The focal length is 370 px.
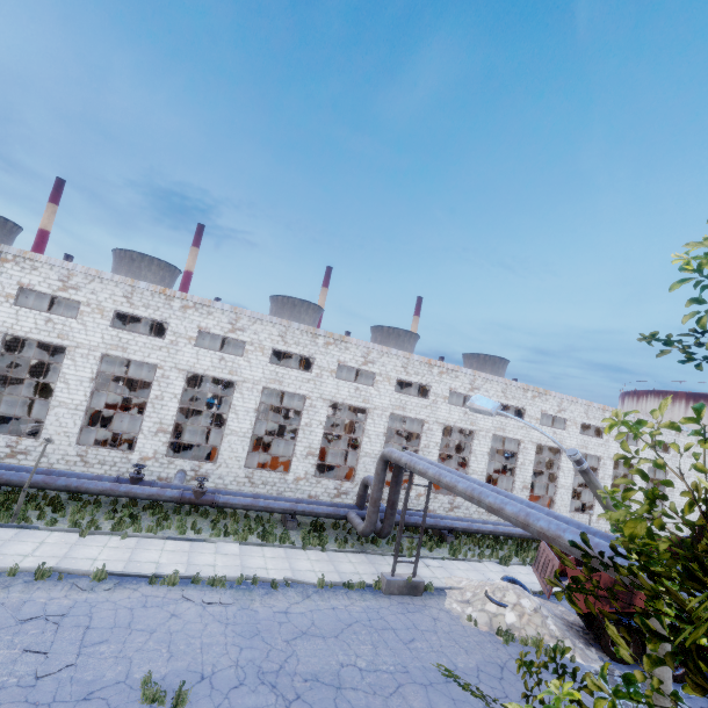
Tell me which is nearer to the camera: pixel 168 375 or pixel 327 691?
pixel 327 691

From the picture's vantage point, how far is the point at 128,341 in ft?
69.2

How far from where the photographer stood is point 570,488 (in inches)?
1237

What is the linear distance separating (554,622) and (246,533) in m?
13.2

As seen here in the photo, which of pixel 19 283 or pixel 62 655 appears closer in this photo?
pixel 62 655

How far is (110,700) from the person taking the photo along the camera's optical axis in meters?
7.82

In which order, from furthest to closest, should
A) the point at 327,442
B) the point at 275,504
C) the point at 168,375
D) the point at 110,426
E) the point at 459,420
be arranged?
the point at 327,442 > the point at 459,420 > the point at 110,426 > the point at 168,375 > the point at 275,504

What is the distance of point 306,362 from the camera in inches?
1694

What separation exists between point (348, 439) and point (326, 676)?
33.7 meters

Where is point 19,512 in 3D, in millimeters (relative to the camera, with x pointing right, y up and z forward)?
(-12876, -6122, 14208)

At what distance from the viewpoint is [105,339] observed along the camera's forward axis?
68.0 ft

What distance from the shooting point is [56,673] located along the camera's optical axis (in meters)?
8.17

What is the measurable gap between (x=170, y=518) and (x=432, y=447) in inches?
693

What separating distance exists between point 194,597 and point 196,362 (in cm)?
1335

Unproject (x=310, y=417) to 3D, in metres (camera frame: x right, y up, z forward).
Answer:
(-2.86, -4.20, 24.34)

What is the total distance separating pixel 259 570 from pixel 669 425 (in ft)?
50.6

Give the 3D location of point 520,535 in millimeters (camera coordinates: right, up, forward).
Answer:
(10782, -11812, 24019)

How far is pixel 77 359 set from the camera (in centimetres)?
2023

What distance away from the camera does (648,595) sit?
244 cm

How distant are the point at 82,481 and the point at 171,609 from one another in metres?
8.74

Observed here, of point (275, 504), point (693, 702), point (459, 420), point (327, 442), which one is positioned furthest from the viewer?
point (327, 442)

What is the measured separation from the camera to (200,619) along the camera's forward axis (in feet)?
35.9
